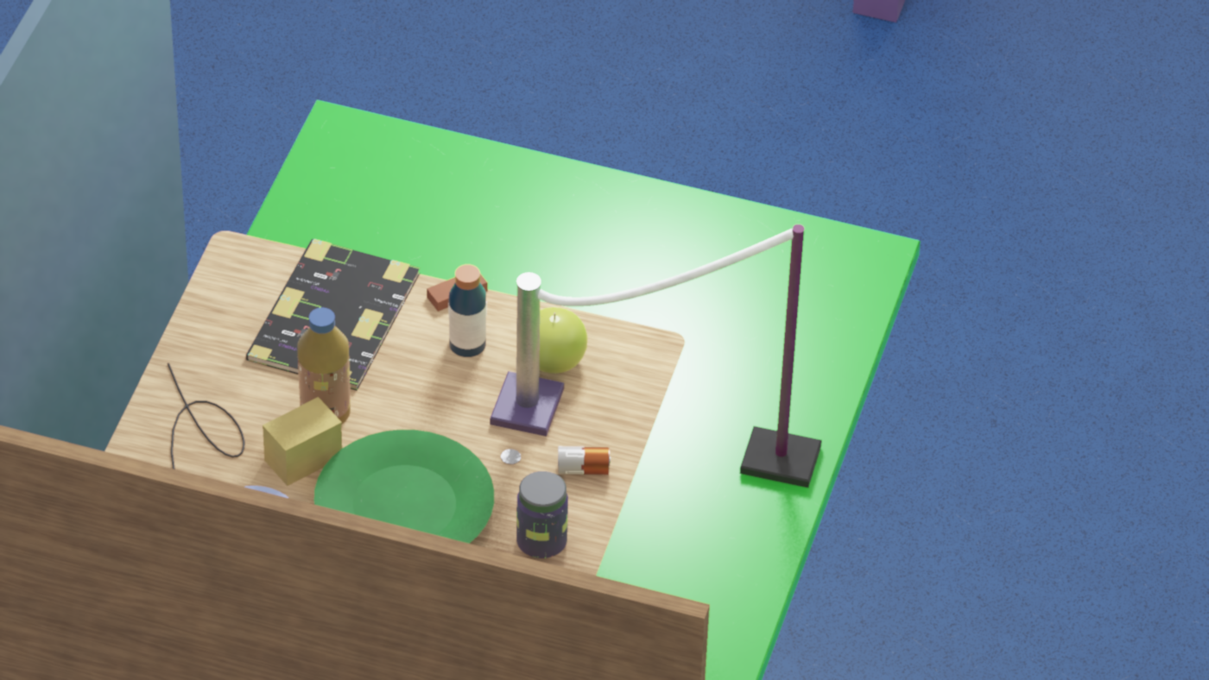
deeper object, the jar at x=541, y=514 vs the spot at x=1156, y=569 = spot at x=1156, y=569
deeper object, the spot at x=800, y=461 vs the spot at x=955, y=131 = spot at x=955, y=131
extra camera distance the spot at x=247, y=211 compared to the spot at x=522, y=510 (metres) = 1.74
